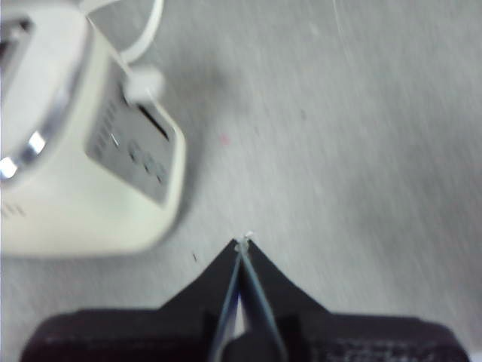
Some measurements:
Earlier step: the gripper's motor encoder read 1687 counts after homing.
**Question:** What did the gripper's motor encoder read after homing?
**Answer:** It read 1687 counts.

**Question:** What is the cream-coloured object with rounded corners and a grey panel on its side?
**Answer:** A toaster

**Question:** Tell me the along-axis distance from the gripper's tips to the toaster at 83,151. Measure in cm. Tell me briefly.
**Answer:** 9.6 cm or so.

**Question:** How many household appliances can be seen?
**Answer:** There is one household appliance.

**Question:** In this camera frame, is the toaster at 83,151 above or below where the gripper is pointing, i.e. should it move up or down? Tell me briefly.
**Answer:** It's up.

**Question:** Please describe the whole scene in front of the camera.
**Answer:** A grey, slightly mottled surface fills most of the view, with a pale, rounded appliance at the upper left. A dark gripper reaches in from the bottom edge. Nothing is held between its fingers.

**Question:** Give the horizontal offset in the image from the fingertips to the toaster at 83,151. Measure in cm. Tell me briefly.
**Answer:** 10.4 cm left, approximately.

